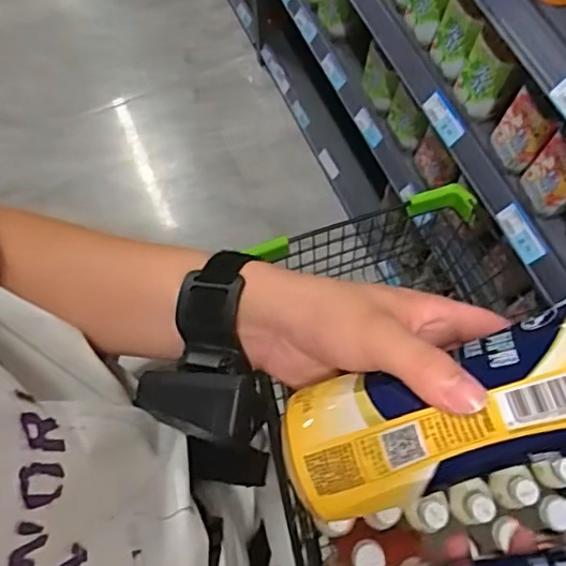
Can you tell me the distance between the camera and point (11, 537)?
0.759ft

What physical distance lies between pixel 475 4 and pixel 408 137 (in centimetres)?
38.4

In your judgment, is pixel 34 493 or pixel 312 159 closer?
pixel 34 493

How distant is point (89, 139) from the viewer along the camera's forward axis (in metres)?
1.778

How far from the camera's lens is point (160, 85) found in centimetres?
180.0

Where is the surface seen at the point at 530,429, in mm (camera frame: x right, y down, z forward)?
(105, 60, 265)

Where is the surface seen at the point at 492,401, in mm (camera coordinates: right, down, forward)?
(91, 50, 270)

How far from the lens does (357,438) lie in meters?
0.292

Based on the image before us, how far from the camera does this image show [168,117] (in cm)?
176.4

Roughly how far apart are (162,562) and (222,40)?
174.5 cm

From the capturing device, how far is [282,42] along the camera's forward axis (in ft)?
5.436

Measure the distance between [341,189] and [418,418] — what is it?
1.406m

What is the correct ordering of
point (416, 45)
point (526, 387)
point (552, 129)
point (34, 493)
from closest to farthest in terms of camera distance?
1. point (34, 493)
2. point (526, 387)
3. point (552, 129)
4. point (416, 45)

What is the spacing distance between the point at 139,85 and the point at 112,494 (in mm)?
1697

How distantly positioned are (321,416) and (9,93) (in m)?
1.880

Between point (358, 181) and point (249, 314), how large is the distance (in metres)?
1.341

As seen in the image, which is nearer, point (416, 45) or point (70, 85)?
point (416, 45)

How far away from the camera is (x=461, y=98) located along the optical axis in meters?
0.821

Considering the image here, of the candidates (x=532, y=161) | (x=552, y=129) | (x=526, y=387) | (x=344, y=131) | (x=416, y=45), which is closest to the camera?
(x=526, y=387)

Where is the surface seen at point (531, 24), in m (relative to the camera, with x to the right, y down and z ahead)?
(0.280, -0.292, 0.642)

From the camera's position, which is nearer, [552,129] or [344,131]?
[552,129]

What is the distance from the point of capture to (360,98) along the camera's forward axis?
1.189 meters

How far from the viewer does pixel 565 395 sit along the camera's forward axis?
25.8cm
